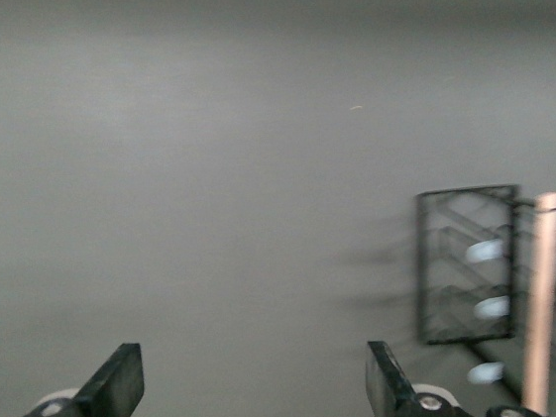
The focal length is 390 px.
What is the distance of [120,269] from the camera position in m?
0.565

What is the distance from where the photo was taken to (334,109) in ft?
1.738

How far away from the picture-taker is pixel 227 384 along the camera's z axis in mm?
584

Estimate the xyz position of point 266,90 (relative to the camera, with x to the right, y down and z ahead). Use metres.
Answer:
(-0.016, -0.160, 0.529)

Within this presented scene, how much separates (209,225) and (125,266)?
5.59 inches

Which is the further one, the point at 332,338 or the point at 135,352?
the point at 332,338

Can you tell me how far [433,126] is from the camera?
529 mm

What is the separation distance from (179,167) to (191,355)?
28.4cm

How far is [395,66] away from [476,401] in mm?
515

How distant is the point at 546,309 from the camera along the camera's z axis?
34.8cm

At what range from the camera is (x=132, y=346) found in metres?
0.146

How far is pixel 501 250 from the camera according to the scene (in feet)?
1.796

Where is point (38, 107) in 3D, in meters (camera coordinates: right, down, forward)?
(-0.335, -0.141, 0.538)

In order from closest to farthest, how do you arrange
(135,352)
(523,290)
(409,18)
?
(135,352)
(409,18)
(523,290)

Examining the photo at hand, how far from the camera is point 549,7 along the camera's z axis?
0.507 metres

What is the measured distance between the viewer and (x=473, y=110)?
52.5 centimetres

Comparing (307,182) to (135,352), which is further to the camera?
(307,182)

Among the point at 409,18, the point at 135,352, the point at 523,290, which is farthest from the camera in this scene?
the point at 523,290

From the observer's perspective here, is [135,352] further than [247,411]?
No

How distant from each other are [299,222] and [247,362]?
23.1cm

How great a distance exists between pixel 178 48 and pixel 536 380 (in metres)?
0.569

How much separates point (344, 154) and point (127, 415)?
1.489ft

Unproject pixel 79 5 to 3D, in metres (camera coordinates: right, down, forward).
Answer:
(-0.266, -0.272, 0.521)
